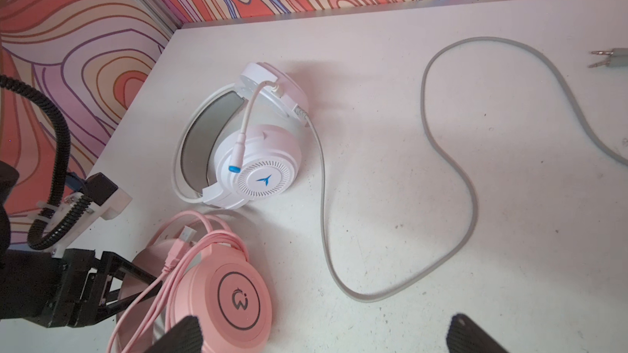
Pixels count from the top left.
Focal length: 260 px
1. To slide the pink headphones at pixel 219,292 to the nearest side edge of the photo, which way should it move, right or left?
left
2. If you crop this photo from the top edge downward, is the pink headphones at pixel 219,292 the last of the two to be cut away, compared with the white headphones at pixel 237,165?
yes
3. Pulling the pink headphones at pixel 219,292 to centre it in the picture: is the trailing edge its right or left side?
left
